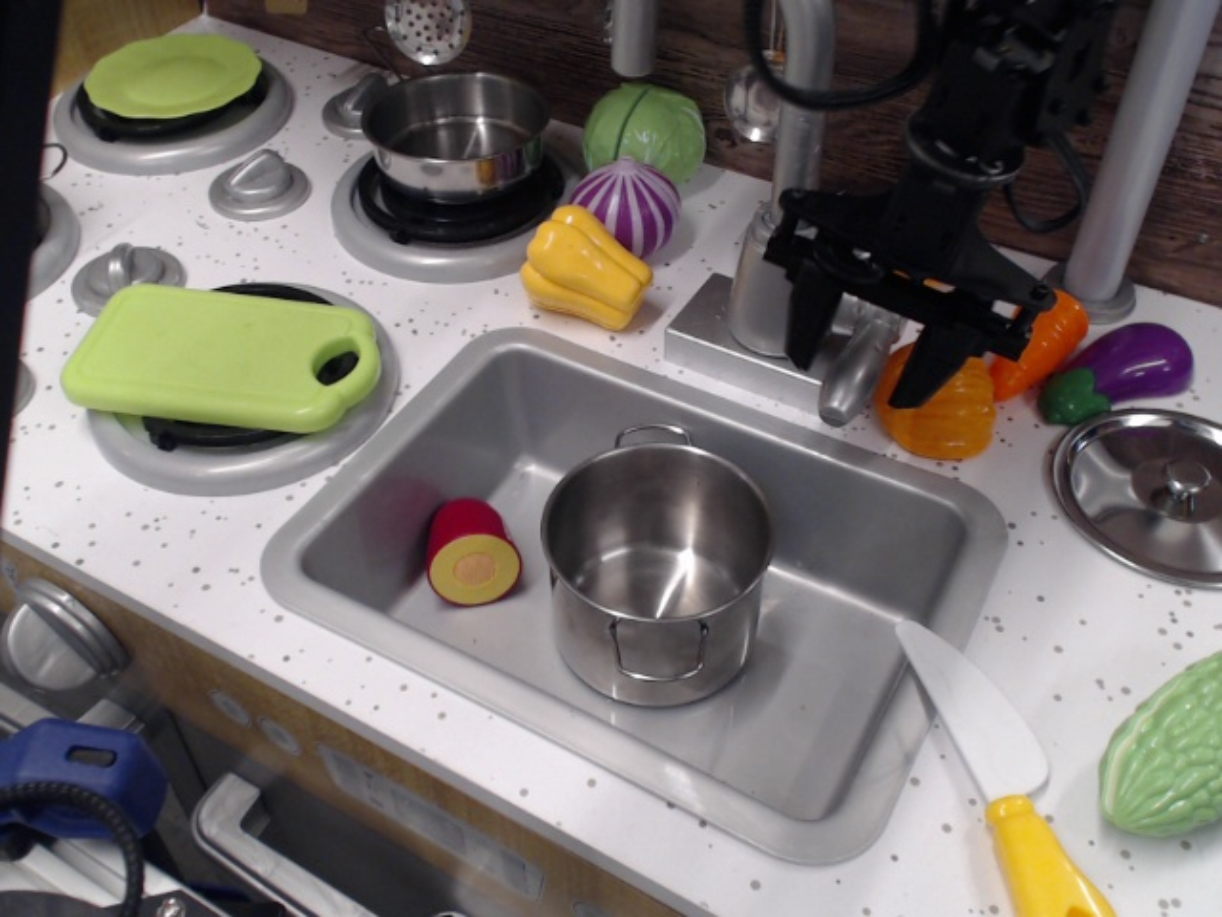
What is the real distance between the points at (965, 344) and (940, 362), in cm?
1.3
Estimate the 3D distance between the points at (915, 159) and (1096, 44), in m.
0.062
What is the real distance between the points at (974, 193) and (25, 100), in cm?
31.7
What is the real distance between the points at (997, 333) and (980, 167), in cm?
7.4
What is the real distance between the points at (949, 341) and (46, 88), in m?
0.346
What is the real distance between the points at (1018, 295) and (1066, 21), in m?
0.106
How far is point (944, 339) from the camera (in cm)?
42.3
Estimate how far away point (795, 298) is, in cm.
43.7
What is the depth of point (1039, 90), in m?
0.359
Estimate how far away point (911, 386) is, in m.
0.445
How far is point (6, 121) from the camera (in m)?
0.130
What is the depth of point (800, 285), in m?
0.431
